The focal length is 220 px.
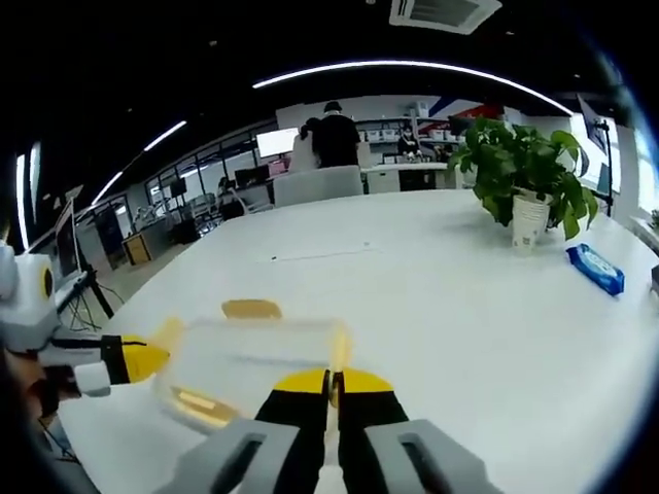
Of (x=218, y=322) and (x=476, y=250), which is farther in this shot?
(x=476, y=250)

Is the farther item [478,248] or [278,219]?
[278,219]

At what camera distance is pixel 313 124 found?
1746mm

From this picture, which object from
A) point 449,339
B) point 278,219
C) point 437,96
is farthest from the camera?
point 437,96

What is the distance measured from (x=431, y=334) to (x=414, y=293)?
83 millimetres

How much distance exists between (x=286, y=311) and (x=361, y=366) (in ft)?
0.482

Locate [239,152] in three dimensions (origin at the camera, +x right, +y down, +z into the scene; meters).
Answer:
(-1.921, -2.293, 3.812)

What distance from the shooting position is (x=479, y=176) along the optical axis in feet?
1.226

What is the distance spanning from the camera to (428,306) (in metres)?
0.267

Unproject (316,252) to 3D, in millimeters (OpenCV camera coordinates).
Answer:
(-33, -22, 477)

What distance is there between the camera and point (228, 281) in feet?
1.385

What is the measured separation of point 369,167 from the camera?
233.5cm

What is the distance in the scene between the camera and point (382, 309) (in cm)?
28.0

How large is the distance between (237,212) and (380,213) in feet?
11.464

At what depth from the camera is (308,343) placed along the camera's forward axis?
231 mm

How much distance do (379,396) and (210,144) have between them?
206.25 inches

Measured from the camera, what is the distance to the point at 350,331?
0.252m
